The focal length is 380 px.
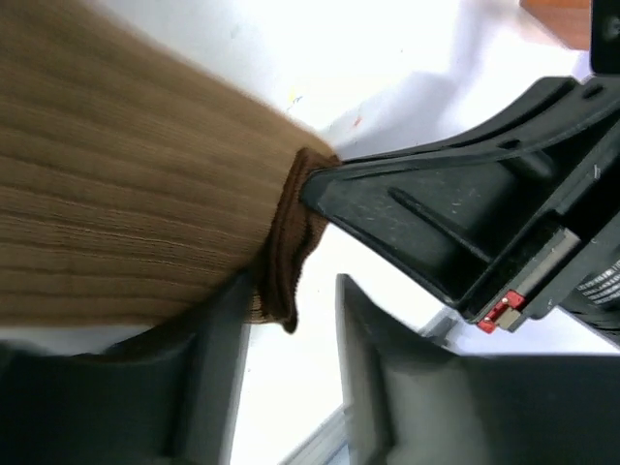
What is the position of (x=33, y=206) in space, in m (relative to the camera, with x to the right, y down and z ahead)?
(-0.065, -0.007, 0.089)

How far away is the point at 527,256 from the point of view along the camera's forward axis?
0.456 feet

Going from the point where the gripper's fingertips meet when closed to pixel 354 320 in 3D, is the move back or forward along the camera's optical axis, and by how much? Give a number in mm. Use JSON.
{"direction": "back", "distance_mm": 54}

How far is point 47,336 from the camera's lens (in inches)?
4.15

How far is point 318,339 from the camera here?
243mm

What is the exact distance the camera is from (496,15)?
245 mm

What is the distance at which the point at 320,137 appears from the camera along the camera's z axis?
160 millimetres

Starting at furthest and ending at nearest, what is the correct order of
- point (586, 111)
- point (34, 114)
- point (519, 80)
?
1. point (519, 80)
2. point (586, 111)
3. point (34, 114)

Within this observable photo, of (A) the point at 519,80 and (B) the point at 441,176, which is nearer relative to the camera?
(B) the point at 441,176

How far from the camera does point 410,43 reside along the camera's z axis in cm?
18.3

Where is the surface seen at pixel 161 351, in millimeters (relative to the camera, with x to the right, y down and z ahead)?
(-28, 22, 72)

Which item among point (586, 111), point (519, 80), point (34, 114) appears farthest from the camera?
point (519, 80)

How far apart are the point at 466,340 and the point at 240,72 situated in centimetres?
51.4

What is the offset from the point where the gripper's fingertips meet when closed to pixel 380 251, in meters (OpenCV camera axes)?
(0.035, -0.011, 0.005)

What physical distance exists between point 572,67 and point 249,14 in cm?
54.4

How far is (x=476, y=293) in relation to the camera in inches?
5.92

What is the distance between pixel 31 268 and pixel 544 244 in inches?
6.30

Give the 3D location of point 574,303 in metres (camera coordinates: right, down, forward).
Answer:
(0.118, 0.030, 0.166)

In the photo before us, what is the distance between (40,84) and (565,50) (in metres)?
0.519

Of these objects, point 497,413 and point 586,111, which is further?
point 586,111

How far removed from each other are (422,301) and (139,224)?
1.124 ft

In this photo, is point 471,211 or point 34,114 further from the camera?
point 471,211

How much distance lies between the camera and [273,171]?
14.2 cm

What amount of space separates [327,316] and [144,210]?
0.504ft

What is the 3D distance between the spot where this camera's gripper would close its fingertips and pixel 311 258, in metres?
0.047

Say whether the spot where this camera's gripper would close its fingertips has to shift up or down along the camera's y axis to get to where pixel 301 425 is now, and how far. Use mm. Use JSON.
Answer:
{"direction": "down", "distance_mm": 126}

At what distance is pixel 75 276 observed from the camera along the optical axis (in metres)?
0.103
